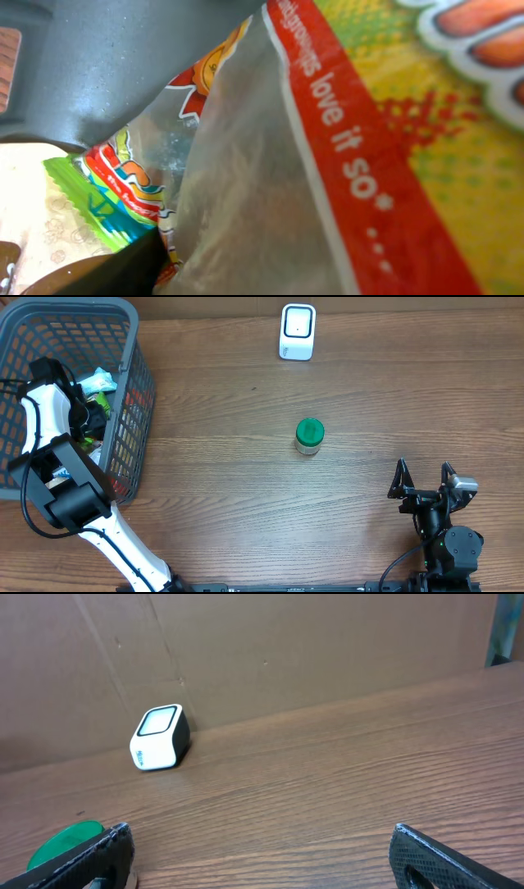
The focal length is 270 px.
Prompt: How far away from the viewer does the point at (106, 106) sit (cm)?
Response: 9.0

Prompt: Looking at this photo, is the point at (79, 179) or the point at (45, 25) farther from where the picture was taken?
Response: point at (79, 179)

Prompt: Give the depth of the point at (154, 118) relative to the camera. Report lengths in cm.
Response: 9.1

Prompt: Depth of the point at (177, 53) from the viewer (cm)?
Response: 8.4

